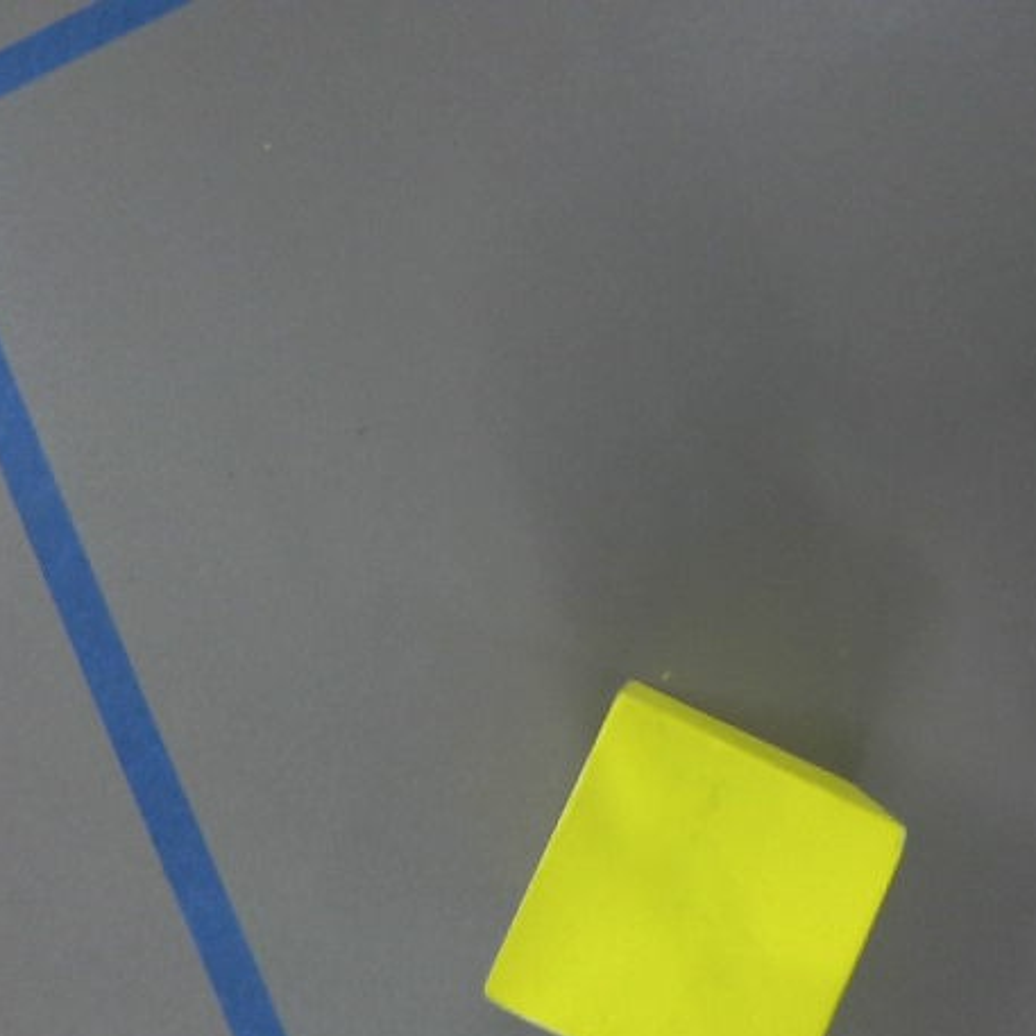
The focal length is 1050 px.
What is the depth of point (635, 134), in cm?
22.5
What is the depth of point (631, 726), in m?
0.181
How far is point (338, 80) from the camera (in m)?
0.230
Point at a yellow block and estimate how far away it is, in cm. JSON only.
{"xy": [685, 935], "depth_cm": 17.5}
